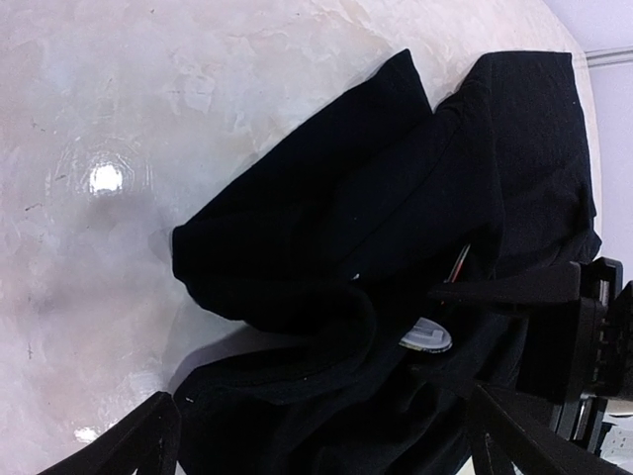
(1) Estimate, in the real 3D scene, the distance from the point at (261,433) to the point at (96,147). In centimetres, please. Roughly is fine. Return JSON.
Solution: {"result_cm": 14}
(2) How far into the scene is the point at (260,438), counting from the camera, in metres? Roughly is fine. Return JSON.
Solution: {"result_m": 0.14}
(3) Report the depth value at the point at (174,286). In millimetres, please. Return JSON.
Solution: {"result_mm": 136}
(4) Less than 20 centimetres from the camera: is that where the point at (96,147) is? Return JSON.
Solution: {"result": true}
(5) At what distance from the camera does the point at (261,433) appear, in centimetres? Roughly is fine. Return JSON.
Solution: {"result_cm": 14}
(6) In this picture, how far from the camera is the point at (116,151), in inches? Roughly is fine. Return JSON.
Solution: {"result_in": 5}
